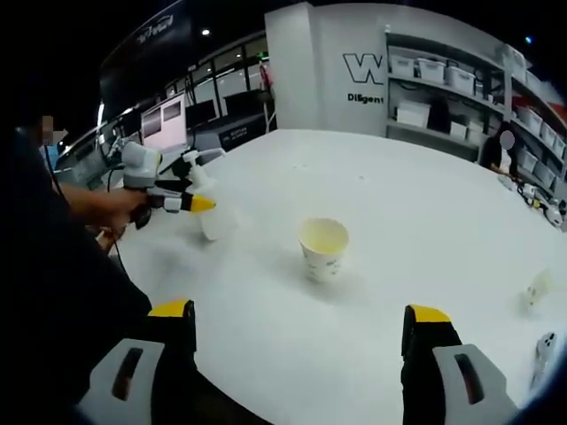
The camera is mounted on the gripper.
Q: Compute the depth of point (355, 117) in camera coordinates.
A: 232.7 centimeters.
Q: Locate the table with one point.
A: (399, 195)
